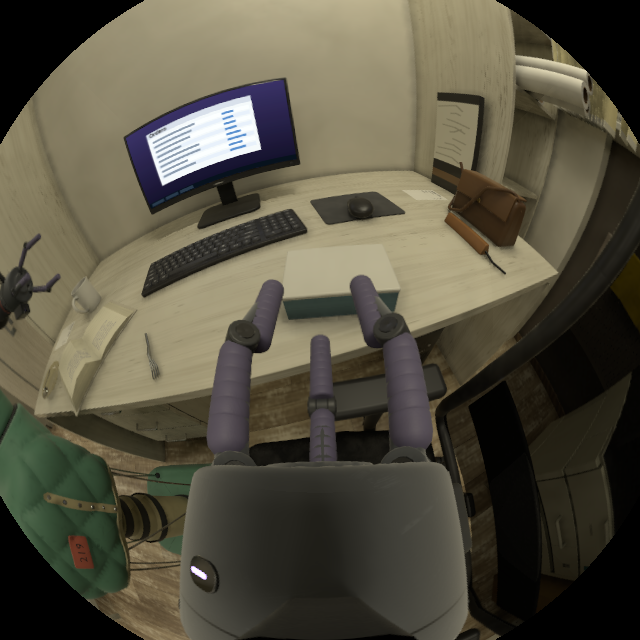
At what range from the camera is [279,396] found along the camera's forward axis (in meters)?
1.01

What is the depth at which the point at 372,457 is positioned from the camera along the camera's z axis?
0.38 meters

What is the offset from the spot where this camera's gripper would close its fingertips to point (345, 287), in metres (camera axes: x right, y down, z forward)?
(0.035, -0.042, 0.157)

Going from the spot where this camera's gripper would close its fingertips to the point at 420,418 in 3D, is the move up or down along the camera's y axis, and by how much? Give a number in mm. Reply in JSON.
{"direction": "down", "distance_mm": 30}

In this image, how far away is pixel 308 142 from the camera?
26.86 inches

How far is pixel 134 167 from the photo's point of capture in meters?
0.40

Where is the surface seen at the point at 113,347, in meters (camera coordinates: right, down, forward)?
(-0.457, 0.061, 0.331)

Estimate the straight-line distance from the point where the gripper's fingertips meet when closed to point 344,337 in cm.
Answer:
17.4

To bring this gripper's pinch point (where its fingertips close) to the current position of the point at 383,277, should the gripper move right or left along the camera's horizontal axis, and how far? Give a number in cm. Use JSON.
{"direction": "right", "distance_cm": 8.9}

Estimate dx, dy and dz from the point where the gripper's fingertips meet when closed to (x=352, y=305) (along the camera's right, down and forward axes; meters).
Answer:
(0.046, -0.019, 0.174)

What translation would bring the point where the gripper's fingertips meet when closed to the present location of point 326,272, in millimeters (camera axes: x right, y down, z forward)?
(10, -67, 180)

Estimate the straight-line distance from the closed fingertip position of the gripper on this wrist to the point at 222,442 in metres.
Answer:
0.09

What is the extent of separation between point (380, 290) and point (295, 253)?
0.15 meters

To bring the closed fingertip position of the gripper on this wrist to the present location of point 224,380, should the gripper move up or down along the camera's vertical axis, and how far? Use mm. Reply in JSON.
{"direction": "down", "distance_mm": 22}

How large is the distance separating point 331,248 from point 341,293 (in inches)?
4.15

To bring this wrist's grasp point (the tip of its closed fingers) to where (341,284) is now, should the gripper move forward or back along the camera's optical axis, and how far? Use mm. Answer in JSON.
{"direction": "forward", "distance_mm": 162}

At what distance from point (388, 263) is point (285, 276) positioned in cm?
15.5

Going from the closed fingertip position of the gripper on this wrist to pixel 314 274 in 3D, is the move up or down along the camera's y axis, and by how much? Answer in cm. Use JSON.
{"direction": "up", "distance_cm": 6.4}

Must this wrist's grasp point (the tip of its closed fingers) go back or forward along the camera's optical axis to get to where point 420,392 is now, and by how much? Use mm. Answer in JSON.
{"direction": "back", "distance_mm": 69}

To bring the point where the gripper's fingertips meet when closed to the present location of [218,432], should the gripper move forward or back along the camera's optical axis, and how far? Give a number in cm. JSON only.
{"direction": "back", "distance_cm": 7.6}
